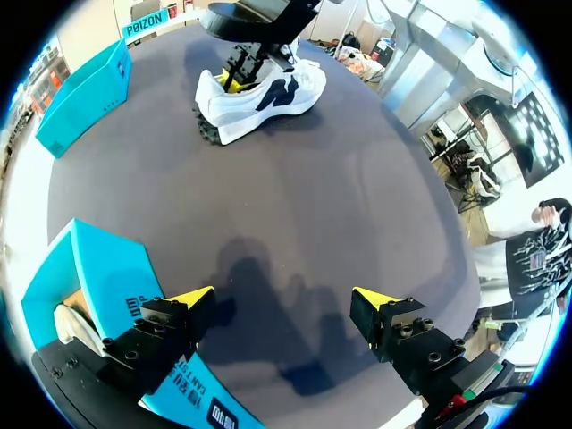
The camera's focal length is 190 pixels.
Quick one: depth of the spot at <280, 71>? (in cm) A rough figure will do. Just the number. 23
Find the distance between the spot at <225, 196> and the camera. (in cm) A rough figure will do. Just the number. 26
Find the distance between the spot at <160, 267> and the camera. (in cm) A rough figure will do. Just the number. 22
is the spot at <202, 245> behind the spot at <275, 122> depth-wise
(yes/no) No.
